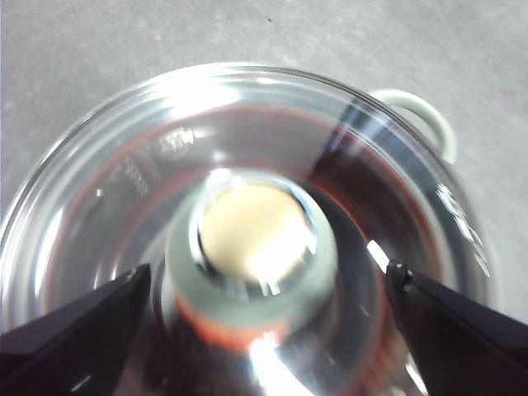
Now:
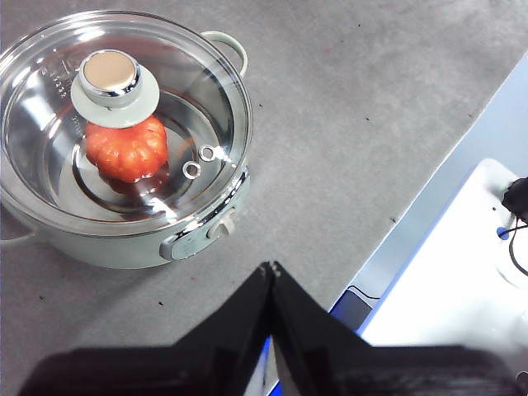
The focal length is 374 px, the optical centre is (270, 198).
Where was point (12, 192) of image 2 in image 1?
out of view
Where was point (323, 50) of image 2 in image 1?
[506, 93]
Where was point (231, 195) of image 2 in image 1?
out of view
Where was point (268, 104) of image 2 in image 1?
hidden
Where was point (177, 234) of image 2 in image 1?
out of view
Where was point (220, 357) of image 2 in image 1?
on the gripper
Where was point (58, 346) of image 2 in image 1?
out of view
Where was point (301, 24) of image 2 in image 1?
[470, 53]
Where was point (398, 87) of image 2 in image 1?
out of view
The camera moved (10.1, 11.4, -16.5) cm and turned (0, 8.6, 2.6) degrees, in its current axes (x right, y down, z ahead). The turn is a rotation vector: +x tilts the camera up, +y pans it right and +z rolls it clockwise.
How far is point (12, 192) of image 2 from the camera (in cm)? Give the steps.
In image 1: out of view, so can't triangulate
Depth by eye ≈ 30.7 cm
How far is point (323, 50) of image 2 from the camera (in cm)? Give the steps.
In image 1: (506, 93)
Lens distortion: small
With the camera's turn undone = (506, 93) rotated by (0, -8.6, -2.6) degrees = (429, 92)
Parallax in x = 429 - 323 = 106 px
Pixels from centre = 429 - 270 = 159 px
Depth = (focal length * move right - pixels from centre * move ahead) / parallax = (374 * 10.1 - 159 * (-16.5)) / 106 = (3777.4 - (-2623.5)) / 106 = 6400.9 / 106 = 60.4 cm
